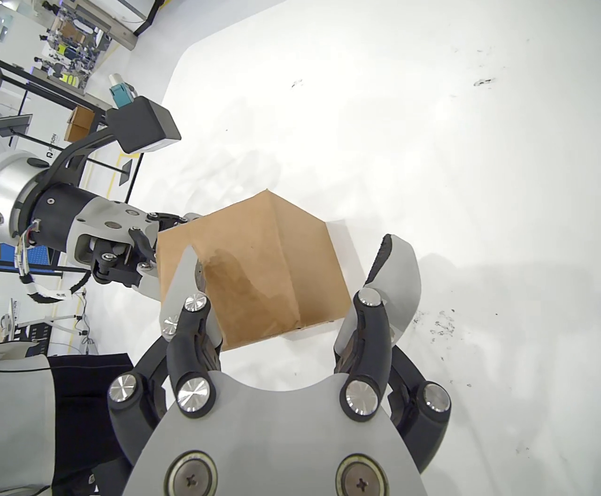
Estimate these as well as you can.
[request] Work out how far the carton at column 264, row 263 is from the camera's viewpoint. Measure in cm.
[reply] 12.4cm from the camera.
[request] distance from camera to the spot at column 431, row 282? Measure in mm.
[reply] Close to 144mm.
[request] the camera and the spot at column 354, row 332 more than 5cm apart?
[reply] Yes.
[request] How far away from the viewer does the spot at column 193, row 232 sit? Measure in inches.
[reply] The depth is 5.8in.
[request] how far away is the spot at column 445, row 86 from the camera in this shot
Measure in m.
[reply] Around 0.154m.
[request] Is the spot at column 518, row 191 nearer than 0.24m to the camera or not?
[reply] Yes.
